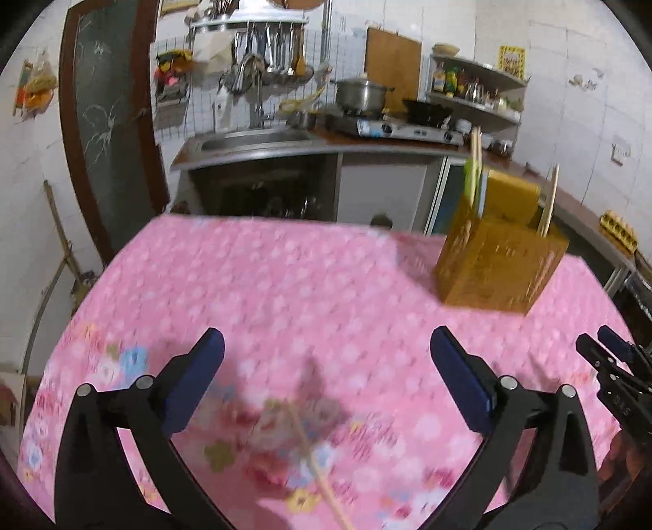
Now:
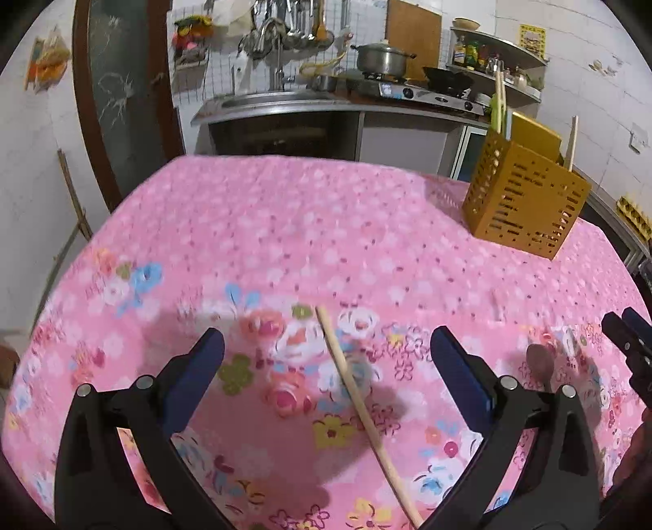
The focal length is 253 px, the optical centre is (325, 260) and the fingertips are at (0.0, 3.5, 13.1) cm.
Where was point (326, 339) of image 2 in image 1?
[294, 428]
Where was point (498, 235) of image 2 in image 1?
[469, 300]
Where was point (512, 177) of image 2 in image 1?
[483, 249]
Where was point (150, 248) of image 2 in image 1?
[134, 330]
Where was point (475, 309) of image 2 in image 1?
[435, 388]
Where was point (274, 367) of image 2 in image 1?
[251, 450]
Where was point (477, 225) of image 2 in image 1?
[446, 295]
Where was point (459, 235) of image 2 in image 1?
[427, 308]
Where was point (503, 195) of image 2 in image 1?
[475, 265]
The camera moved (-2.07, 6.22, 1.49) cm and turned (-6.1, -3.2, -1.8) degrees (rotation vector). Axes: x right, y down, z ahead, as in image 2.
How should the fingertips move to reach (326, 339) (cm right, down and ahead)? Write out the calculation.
Match in image 1: (294, 428)
Lens distortion: too large to triangulate
Depth ≈ 17.3 cm
Right of the camera ≈ 0.1 cm
Down from the camera ≈ 5.6 cm
Offset = (right, down, depth) - fingertips = (0.1, 5.6, 17.3) - (0.0, 3.5, 13.1) = (0.1, 2.1, 4.2) cm
Between the fingers? no
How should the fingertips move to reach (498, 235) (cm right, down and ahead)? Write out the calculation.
Match in image 1: (469, 300)
Lens distortion: too large to triangulate
Depth ≈ 26.2 cm
Right of the camera ≈ 21.7 cm
Down from the camera ≈ -3.1 cm
Offset = (right, down, depth) - fingertips = (21.7, -3.1, 26.2) - (0.0, 3.5, 13.1) = (21.7, -6.6, 13.1) cm
Between the fingers? no
